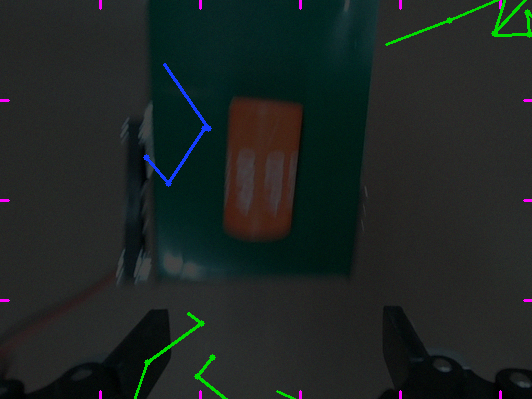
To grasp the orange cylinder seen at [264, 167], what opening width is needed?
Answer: 48 millimetres
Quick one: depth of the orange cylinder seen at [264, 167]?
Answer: 241 millimetres
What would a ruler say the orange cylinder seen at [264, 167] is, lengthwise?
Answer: 100 millimetres
